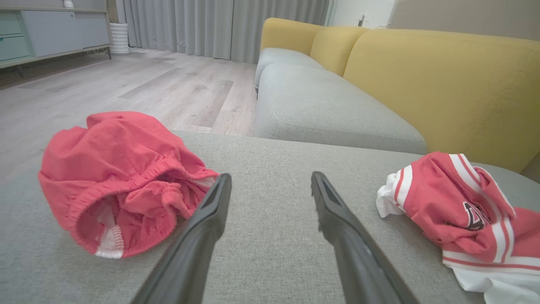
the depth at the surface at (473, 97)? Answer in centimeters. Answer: 59.4 cm
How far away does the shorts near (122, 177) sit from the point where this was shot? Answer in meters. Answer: 0.193 m
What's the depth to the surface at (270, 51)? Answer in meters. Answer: 2.227 m
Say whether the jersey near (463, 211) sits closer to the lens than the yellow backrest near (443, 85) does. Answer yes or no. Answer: yes
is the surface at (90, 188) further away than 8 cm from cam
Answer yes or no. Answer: yes
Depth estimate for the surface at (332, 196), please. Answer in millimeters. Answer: 86 mm
